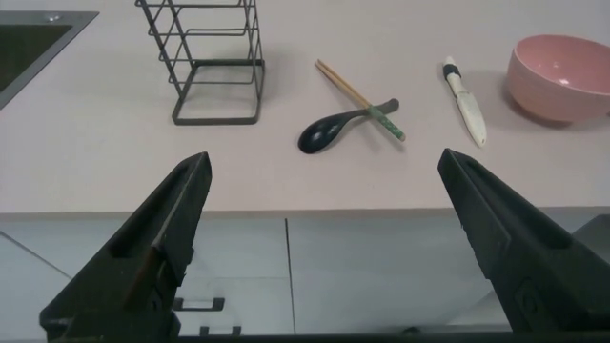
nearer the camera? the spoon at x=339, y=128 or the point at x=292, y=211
the point at x=292, y=211

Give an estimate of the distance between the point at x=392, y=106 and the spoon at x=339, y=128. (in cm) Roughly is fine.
roughly 11 centimetres

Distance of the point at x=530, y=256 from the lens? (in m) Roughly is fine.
roughly 0.08 metres

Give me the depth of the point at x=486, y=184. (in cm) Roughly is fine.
roughly 11 centimetres

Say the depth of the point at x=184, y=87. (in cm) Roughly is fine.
roughly 46 centimetres

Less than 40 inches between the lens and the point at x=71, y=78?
yes

